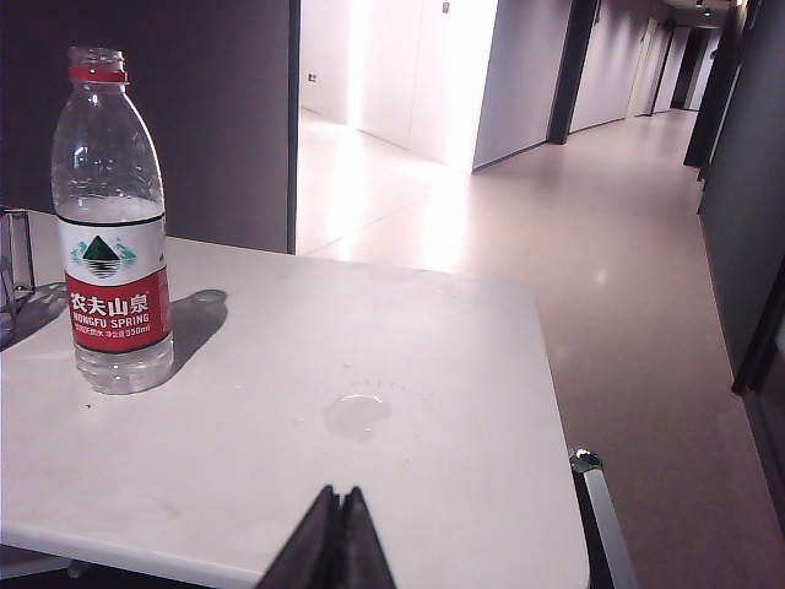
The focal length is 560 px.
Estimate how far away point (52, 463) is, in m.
0.336
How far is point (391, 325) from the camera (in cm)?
54.6
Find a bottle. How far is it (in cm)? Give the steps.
Location: (107, 189)
Edge pixels: (91, 48), (129, 391)
Size in pixels = √((129 - 91)² + (391 - 48)²) = 345 px
True size ≈ 22.5 cm
Distance from the camera = focal length · true size / size in pixels = 560 · 22.5 / 345 = 36.5 cm
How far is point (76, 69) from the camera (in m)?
0.325
